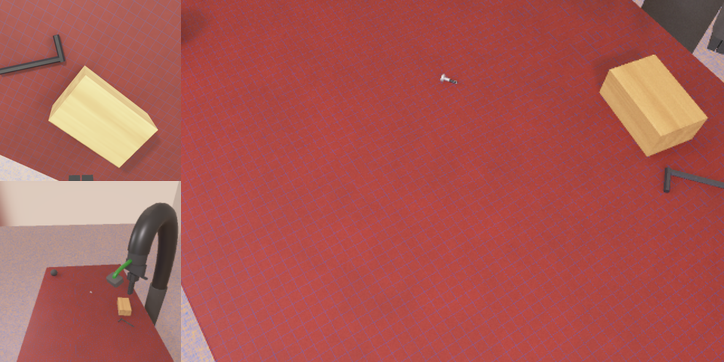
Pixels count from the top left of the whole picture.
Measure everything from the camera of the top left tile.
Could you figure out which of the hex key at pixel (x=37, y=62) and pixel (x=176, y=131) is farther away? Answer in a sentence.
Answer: When the hex key at pixel (x=37, y=62) and pixel (x=176, y=131) are compared by camera distance, the farther is pixel (x=176, y=131).
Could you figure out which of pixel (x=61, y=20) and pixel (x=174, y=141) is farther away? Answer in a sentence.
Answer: When pixel (x=61, y=20) and pixel (x=174, y=141) are compared by camera distance, the farther is pixel (x=174, y=141).
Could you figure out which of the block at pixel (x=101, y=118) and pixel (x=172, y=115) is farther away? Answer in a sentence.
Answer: When the block at pixel (x=101, y=118) and pixel (x=172, y=115) are compared by camera distance, the farther is pixel (x=172, y=115).
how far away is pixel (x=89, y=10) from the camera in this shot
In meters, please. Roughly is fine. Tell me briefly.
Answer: From the lens, pixel (x=89, y=10) is about 0.19 metres away.
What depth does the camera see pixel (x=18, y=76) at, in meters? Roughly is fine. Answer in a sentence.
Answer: The estimated depth of pixel (x=18, y=76) from the camera is 0.21 metres.
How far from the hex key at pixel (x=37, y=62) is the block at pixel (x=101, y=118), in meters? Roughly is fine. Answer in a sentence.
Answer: The vector from the block at pixel (x=101, y=118) to the hex key at pixel (x=37, y=62) has a length of 0.08 metres.
